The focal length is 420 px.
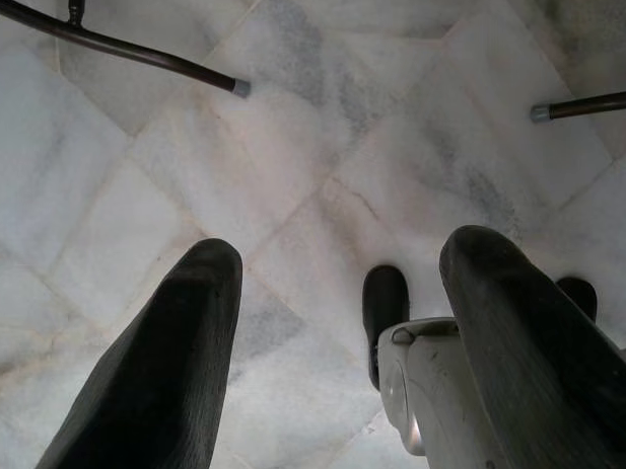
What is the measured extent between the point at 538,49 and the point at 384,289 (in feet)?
1.408

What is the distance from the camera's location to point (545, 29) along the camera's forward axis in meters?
0.612

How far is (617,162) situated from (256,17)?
590 millimetres

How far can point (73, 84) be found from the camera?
672 mm

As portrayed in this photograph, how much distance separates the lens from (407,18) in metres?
0.625

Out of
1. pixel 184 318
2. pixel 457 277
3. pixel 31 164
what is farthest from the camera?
pixel 31 164

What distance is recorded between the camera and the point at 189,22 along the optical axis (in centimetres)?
65.3

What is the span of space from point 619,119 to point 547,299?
0.705 meters

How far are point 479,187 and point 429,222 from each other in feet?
0.299

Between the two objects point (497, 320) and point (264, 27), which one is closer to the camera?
point (497, 320)

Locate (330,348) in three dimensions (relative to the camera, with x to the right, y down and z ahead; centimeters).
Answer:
(2.7, 18.0, 64.9)

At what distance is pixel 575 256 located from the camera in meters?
0.618

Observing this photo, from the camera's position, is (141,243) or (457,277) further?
(141,243)

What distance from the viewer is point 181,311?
0.068 meters

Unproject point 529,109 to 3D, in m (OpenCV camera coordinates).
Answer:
(0.325, -0.188, 0.616)

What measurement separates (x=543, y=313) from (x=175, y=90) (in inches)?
27.16

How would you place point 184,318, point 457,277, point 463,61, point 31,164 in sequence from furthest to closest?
point 31,164, point 463,61, point 457,277, point 184,318

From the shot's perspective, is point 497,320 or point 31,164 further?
point 31,164

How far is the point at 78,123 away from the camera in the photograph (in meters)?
0.675

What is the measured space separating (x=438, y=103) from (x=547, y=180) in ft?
0.657

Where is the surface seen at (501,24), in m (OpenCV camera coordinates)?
(0.285, -0.317, 0.616)

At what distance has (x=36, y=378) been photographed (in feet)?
2.300

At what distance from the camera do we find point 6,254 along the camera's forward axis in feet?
2.286
